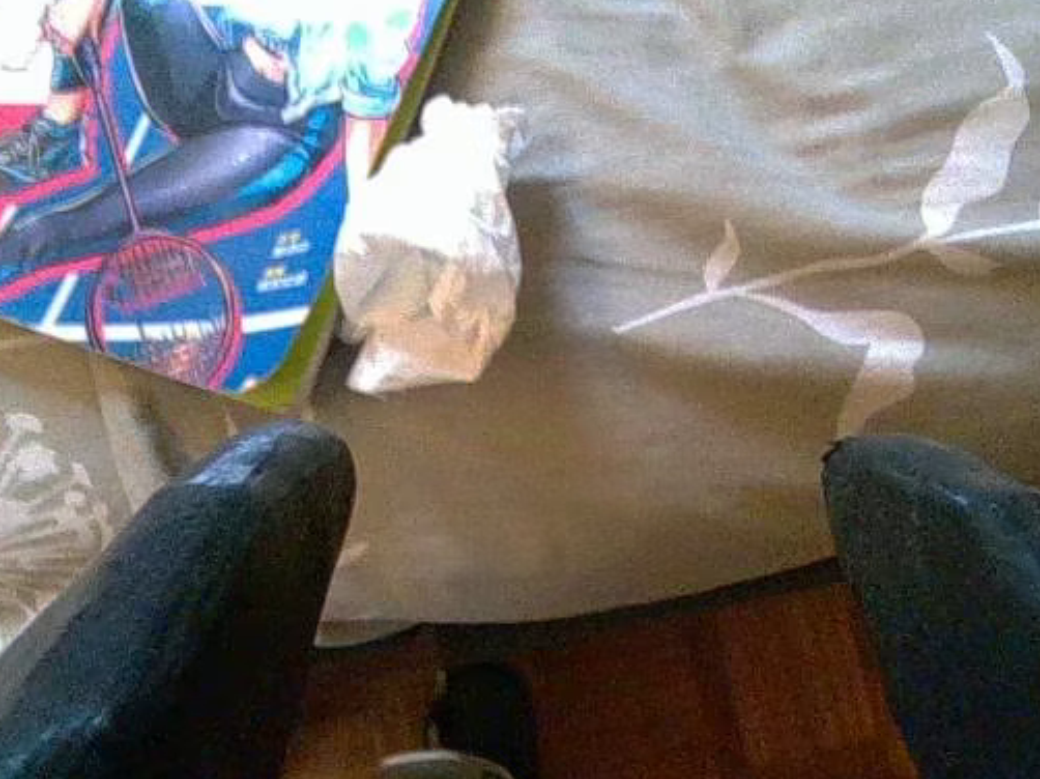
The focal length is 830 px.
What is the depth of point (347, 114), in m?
0.215
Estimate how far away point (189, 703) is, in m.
0.060
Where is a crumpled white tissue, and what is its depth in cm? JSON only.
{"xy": [429, 245], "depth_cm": 17.7}
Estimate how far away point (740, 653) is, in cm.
68.8
